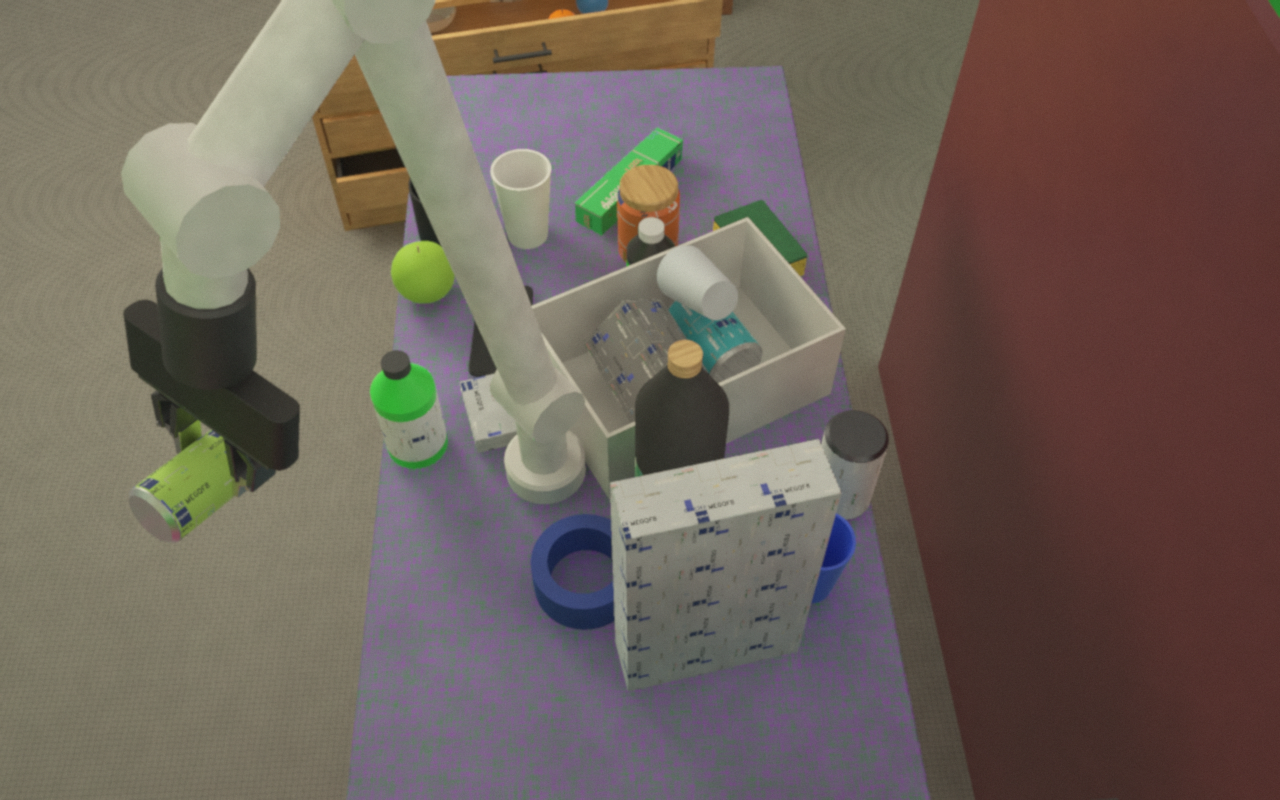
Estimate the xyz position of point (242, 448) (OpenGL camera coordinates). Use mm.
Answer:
(-295, -36, -835)

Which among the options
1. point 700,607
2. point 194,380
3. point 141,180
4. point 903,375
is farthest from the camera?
point 903,375

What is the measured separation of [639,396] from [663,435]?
4.8cm

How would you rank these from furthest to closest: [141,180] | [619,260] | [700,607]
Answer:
[619,260], [700,607], [141,180]

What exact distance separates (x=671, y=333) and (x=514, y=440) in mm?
214

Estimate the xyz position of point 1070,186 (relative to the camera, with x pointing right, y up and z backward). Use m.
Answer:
(0.521, 0.258, -1.363)

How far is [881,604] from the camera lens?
3.870ft

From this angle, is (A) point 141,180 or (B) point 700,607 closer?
(A) point 141,180

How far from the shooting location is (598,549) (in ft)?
3.972

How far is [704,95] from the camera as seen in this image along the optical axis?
5.488 ft

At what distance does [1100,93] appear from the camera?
1272 millimetres

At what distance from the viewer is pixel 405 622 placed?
1.166 meters

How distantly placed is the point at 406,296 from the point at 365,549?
83.5 cm

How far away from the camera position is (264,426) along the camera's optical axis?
31.43 inches

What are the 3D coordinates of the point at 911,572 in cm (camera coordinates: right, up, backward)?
(49.8, -31.6, -206.6)

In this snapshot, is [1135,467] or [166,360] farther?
[1135,467]

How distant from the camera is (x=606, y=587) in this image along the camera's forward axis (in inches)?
44.77

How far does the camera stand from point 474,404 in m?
1.301

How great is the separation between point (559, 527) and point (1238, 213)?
709 mm

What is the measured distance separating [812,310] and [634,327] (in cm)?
20.9

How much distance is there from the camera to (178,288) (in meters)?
0.728

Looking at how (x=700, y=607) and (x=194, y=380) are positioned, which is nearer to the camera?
(x=194, y=380)

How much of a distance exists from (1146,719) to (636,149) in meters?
0.943
